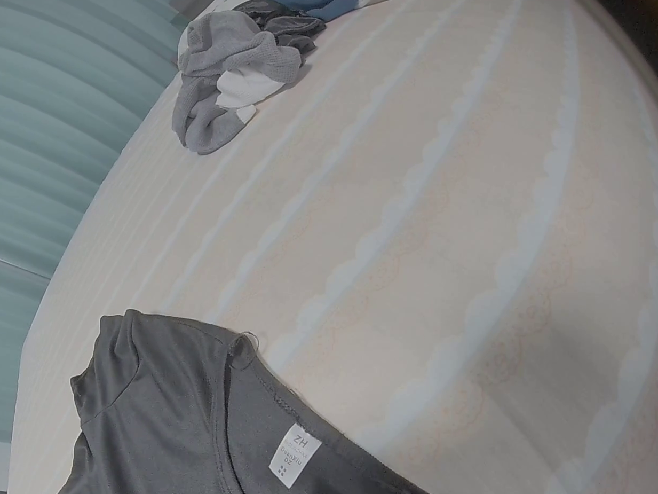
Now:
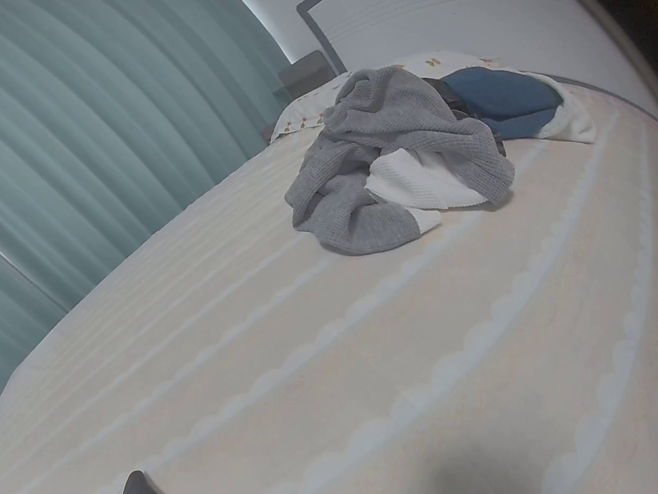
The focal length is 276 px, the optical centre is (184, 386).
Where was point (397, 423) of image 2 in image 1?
[219, 224]
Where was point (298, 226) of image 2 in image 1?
[184, 144]
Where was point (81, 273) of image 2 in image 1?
[53, 241]
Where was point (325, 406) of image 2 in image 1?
[192, 235]
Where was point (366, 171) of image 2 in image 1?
[217, 91]
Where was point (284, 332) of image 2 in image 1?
[177, 212]
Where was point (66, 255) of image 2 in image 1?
[34, 231]
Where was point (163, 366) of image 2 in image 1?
[124, 264]
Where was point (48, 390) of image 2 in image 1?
[59, 332]
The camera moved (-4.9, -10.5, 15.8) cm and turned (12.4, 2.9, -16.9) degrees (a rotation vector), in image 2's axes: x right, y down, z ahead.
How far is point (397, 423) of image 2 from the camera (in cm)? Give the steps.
In image 1: (219, 224)
Lens distortion: too large to triangulate
Depth: about 11.6 cm
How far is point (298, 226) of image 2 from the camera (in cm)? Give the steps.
In image 1: (184, 144)
Lens distortion: too large to triangulate
Depth: about 28.6 cm
